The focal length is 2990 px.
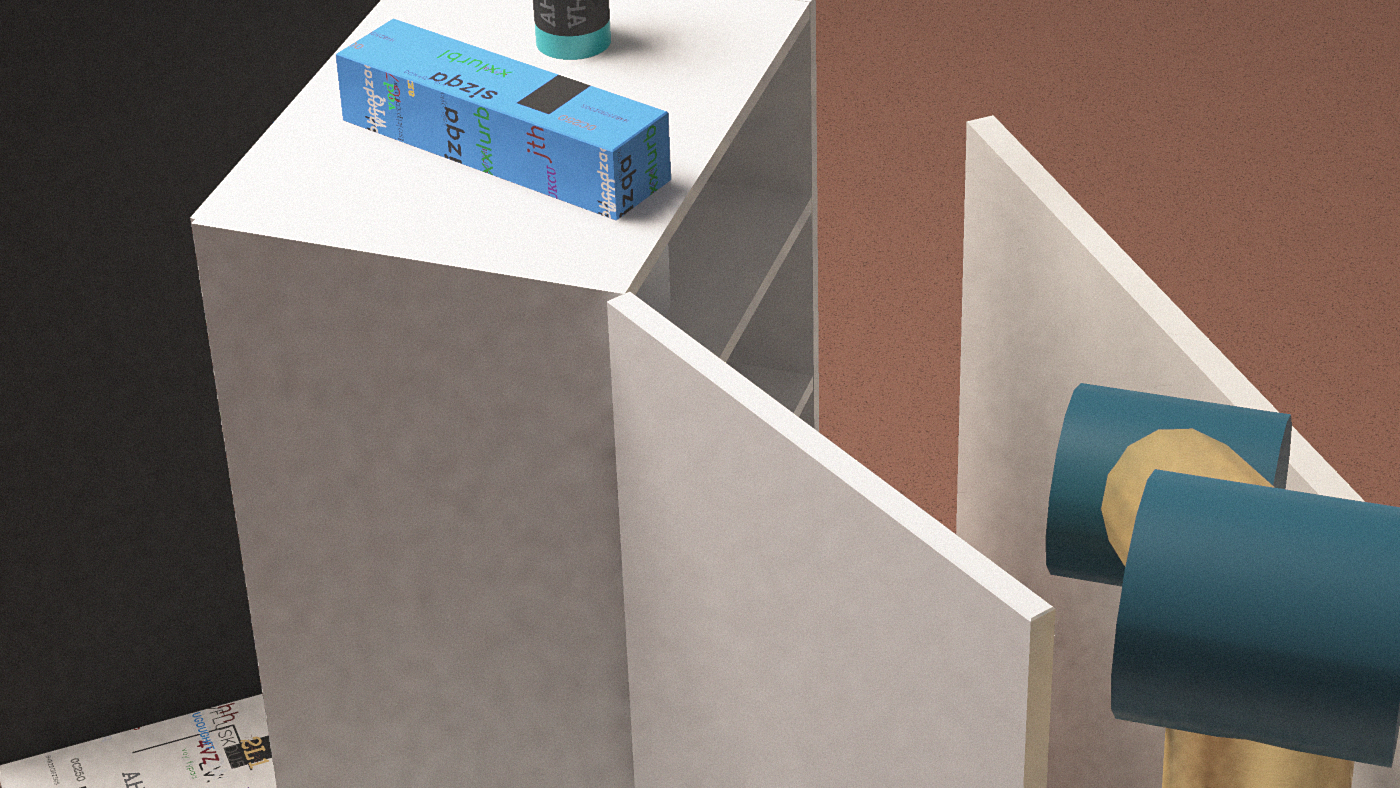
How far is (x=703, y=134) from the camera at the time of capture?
5.227ft

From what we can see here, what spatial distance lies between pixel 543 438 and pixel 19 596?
0.537 meters

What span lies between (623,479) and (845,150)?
7.538 ft

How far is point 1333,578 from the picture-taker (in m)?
1.119

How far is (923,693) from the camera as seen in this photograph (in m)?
1.356

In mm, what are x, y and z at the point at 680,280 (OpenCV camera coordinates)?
(-11, -65, 1716)

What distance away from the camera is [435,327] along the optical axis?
4.991 ft

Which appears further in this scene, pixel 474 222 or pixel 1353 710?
pixel 474 222

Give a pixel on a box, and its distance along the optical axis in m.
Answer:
(505, 118), 1.536 m

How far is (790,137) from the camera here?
1.767 metres

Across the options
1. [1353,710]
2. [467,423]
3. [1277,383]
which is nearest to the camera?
[1353,710]

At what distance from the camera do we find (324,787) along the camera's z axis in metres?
1.749

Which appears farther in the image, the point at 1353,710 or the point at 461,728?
the point at 461,728

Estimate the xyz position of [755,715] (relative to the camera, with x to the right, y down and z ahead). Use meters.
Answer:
(0.028, 0.161, 1.501)

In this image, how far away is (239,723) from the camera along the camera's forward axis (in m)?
2.021

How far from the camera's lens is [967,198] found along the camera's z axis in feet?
6.767

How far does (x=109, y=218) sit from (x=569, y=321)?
0.431 metres

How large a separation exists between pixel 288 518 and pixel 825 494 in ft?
1.285
